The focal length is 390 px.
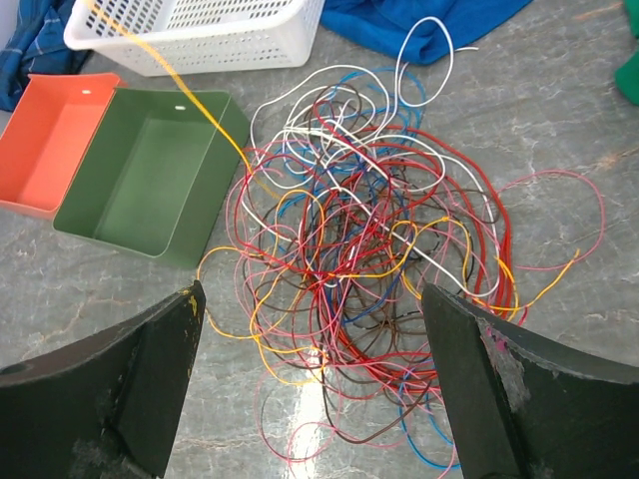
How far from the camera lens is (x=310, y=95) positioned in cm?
47.3

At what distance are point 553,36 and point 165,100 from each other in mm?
445

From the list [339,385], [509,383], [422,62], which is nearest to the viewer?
[509,383]

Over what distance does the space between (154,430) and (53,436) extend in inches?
1.72

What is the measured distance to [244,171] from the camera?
46.9 cm

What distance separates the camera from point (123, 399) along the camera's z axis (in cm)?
8.8

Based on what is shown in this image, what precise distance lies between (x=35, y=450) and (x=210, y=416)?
35.5 cm

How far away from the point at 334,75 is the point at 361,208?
18.5 cm

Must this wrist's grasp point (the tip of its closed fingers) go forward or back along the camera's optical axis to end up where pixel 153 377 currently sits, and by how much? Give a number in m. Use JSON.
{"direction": "back", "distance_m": 0.045}

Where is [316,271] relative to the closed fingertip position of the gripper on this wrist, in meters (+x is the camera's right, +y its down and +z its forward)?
(0.000, 0.010, 0.234)

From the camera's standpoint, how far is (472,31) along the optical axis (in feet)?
1.403

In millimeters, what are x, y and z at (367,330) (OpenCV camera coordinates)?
(46, 83, 360)

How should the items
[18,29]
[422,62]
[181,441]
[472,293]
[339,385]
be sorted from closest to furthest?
[472,293], [339,385], [181,441], [422,62], [18,29]

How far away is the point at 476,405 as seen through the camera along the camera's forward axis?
10.1 cm

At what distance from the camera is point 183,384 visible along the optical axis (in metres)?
0.127

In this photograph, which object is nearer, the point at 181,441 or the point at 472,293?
the point at 472,293

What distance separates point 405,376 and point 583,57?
0.356 metres

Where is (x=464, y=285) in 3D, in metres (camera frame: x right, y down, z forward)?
(0.126, 0.039, 0.335)

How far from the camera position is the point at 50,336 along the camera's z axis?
1.576 ft

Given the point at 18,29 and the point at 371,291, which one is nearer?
the point at 371,291

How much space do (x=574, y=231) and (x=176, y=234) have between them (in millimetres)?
371

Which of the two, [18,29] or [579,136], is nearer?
[579,136]

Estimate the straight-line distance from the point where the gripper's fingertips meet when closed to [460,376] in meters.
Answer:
0.060

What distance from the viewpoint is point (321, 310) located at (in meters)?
0.377

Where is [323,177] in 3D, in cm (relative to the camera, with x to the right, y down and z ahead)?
(0.7, -6.8, 42.0)

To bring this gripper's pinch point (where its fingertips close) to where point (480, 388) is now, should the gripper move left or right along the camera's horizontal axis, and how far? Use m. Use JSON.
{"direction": "right", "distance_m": 0.043}

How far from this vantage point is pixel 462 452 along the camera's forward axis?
0.365ft
